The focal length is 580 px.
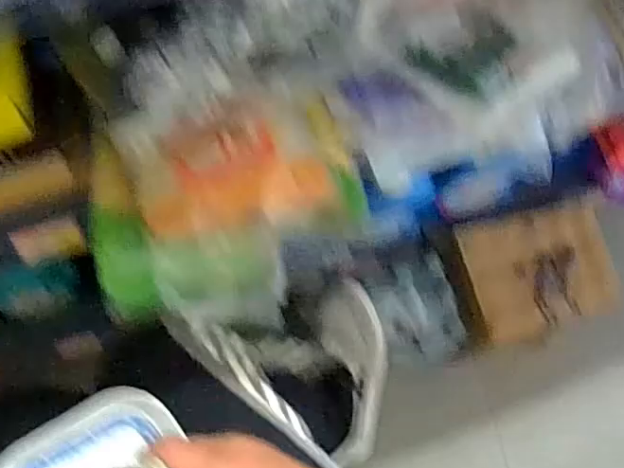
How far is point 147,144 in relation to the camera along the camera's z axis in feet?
1.49

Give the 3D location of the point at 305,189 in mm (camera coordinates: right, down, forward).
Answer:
(-6, -39, 519)

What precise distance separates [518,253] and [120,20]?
794mm

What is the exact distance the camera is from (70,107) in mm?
487

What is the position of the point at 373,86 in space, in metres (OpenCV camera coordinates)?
(0.061, -0.142, 0.546)

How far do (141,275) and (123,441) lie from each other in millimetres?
150

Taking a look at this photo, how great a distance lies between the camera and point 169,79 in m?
0.42

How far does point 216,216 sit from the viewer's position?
1.588ft

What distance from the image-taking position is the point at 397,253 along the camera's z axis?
948 mm

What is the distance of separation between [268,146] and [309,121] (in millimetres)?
75

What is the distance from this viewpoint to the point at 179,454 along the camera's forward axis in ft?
1.08

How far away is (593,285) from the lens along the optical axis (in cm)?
101.1

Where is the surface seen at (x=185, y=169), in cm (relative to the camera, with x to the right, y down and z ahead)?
(-10.3, -5.4, 47.0)

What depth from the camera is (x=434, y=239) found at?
96.7 cm

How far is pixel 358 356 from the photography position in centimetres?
82.6
